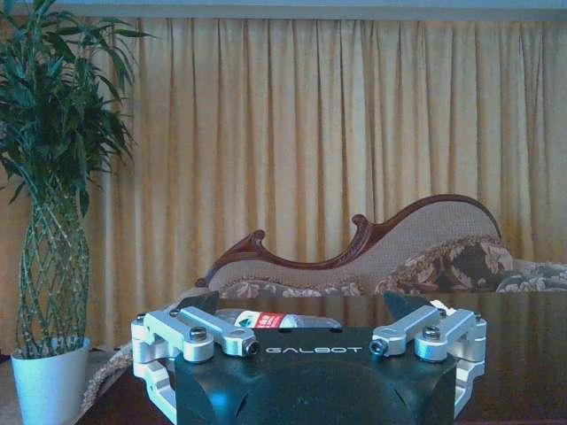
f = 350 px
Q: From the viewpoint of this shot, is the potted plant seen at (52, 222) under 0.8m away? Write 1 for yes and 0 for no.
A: 0
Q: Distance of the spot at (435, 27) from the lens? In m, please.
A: Approximately 2.519m
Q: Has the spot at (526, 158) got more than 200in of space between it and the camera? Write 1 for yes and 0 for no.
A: 0
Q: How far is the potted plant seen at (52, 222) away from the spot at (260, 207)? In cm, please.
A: Approximately 121.7cm
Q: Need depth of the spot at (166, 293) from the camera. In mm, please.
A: Approximately 2426mm
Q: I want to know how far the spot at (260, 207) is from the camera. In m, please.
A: Approximately 2.434m
